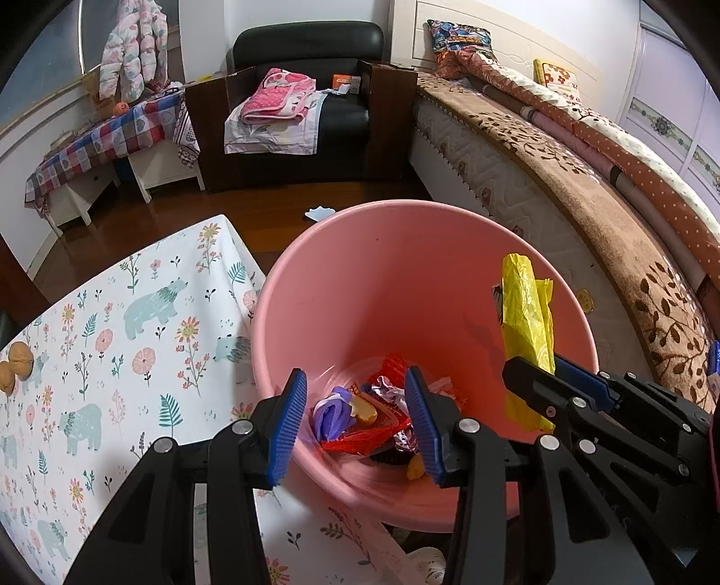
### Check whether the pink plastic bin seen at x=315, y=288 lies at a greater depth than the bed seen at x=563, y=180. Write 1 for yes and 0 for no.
0

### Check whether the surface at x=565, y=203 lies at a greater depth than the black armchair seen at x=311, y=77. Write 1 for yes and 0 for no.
0

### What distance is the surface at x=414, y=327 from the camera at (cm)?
30.3 cm

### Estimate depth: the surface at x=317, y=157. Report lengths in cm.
102.3 cm

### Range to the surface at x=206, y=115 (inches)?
30.9 in

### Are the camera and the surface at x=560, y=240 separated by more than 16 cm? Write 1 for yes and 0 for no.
1

